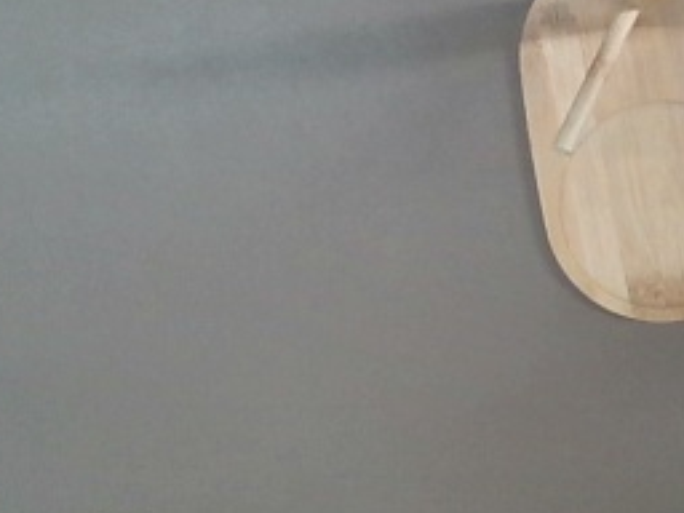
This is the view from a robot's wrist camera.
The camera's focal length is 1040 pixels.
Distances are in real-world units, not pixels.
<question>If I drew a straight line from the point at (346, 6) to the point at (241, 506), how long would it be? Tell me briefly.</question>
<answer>Roughly 306mm.</answer>
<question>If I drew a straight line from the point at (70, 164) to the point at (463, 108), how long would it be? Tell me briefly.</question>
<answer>Roughly 233mm.</answer>
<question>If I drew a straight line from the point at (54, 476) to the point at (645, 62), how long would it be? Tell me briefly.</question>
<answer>Roughly 431mm.</answer>
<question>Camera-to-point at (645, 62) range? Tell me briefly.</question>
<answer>The depth is 566mm.</answer>
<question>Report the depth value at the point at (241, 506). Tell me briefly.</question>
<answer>Somewhere near 655mm.</answer>
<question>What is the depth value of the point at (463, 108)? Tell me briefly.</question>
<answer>It's about 598mm away.</answer>
